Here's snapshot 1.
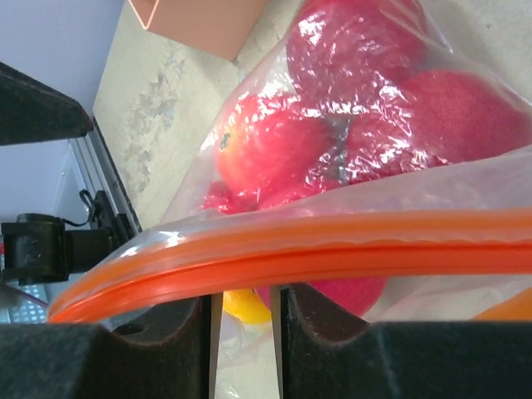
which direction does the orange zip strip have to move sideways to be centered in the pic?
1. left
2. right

1. left

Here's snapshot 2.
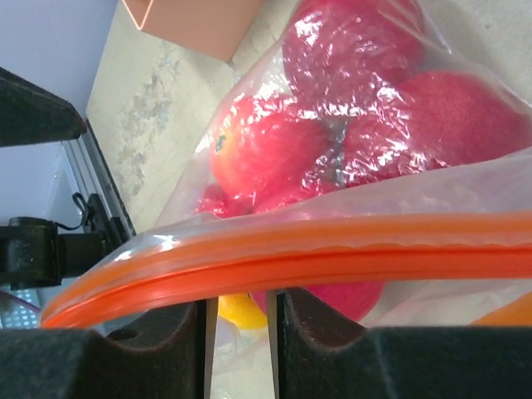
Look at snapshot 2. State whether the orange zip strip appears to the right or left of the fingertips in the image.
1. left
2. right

2. right

